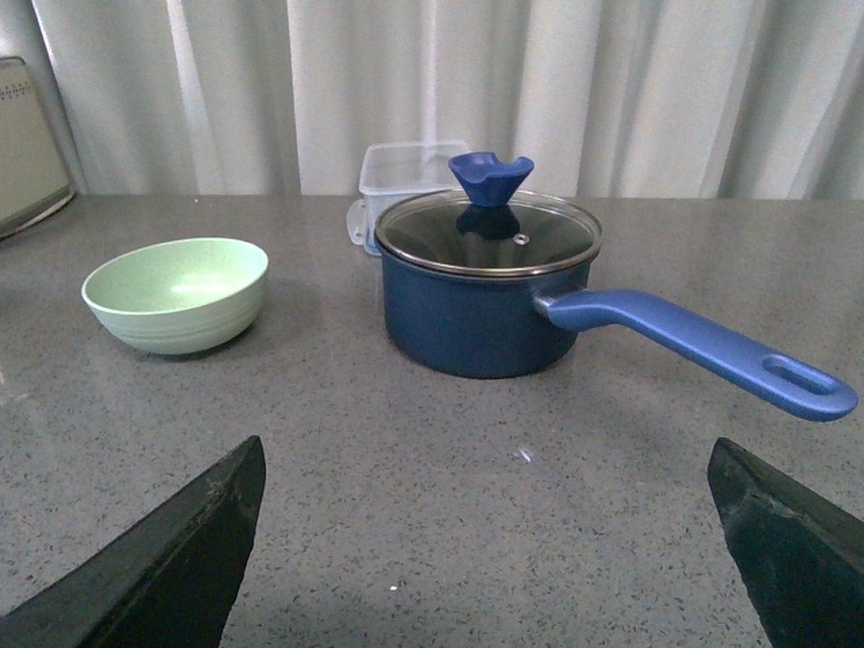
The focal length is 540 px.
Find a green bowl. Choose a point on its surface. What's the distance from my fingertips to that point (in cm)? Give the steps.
Where the fingertips would meet: pixel (474, 451), depth ≈ 10.0 cm
Green bowl: pixel (172, 297), depth ≈ 46.8 cm
Forward = object depth − fingertip depth = 46.8 − 10.0 = 36.8 cm
Right of the fingertips ≈ -23.6 cm
Down from the fingertips ≈ -5.1 cm
Total distance = √(forward² + right² + down²) = √(36.8² + (-23.6)² + (-5.1)²) = 44.0 cm
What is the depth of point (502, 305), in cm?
35.6
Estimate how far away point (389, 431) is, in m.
0.346
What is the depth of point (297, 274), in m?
0.543
